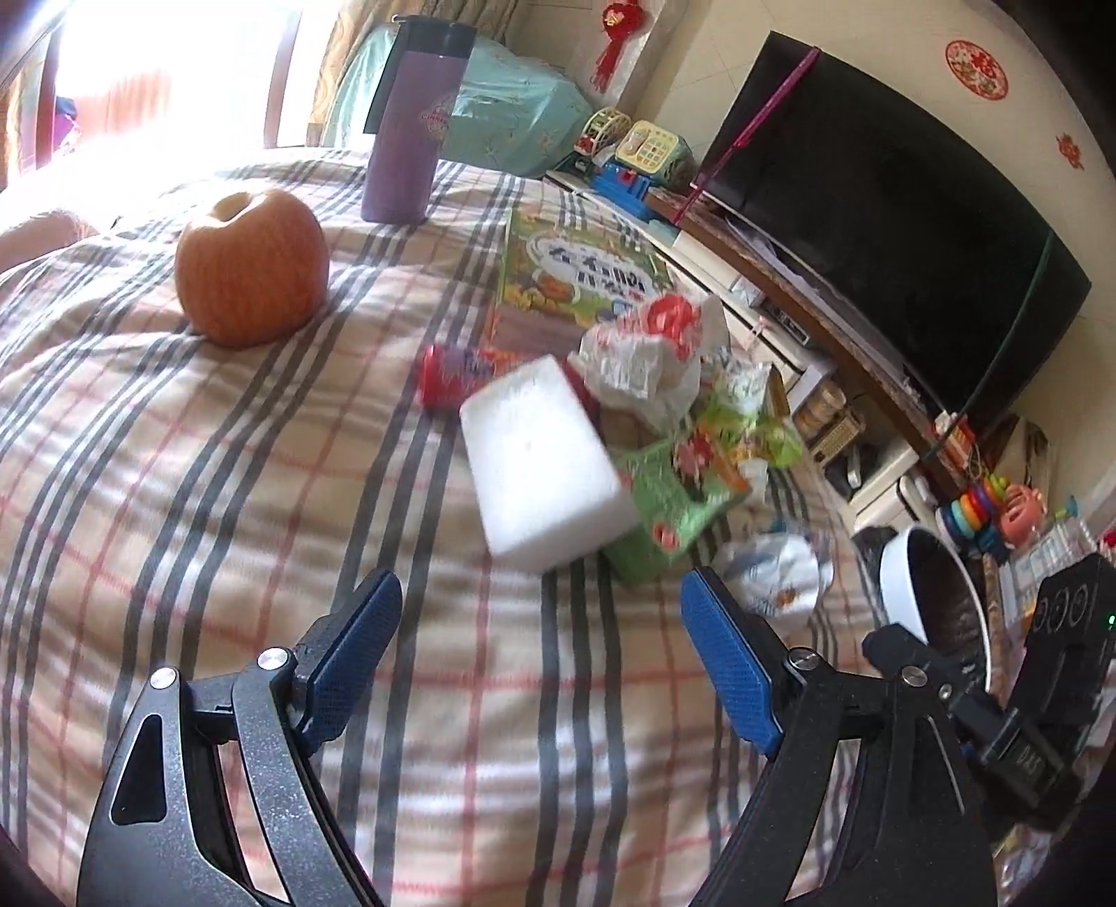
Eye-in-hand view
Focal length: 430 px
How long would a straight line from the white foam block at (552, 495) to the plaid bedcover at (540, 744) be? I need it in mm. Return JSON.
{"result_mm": 89}
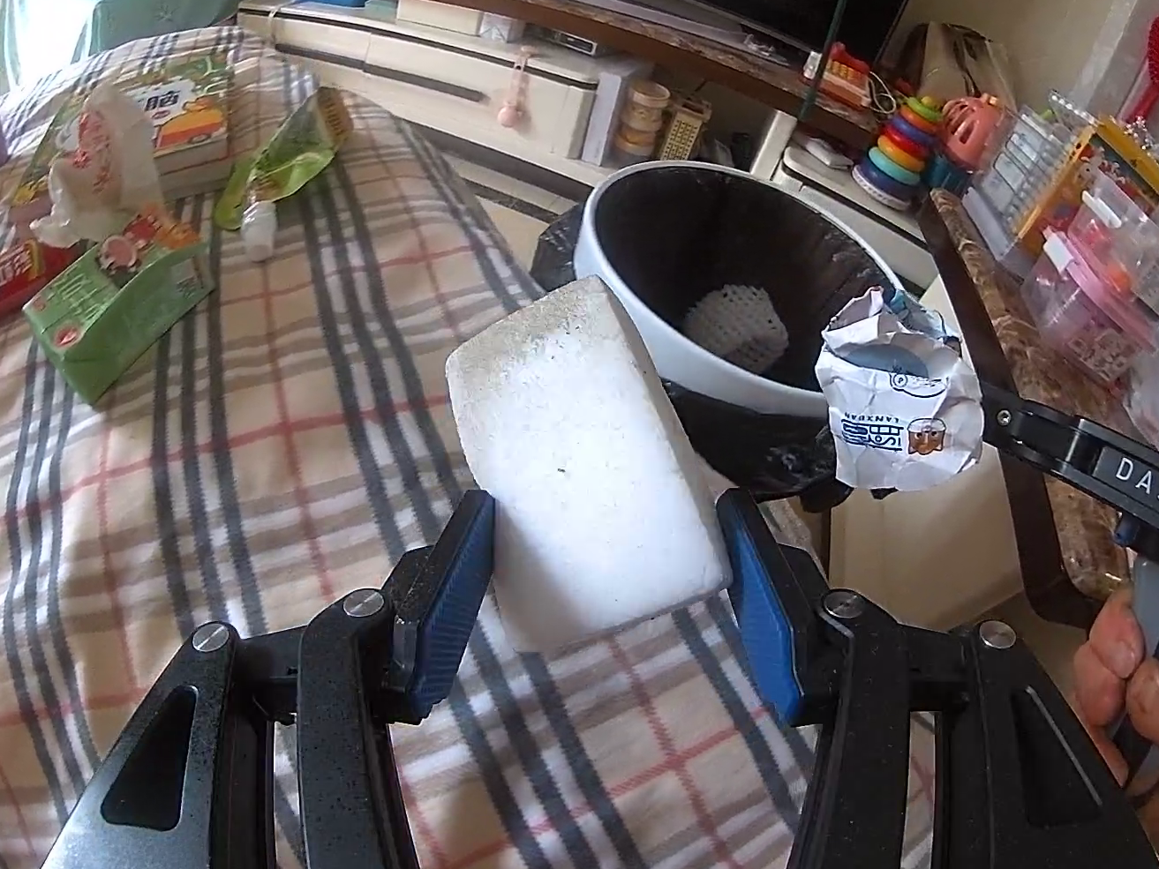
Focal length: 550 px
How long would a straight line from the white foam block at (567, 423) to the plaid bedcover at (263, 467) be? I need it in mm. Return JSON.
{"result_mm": 123}
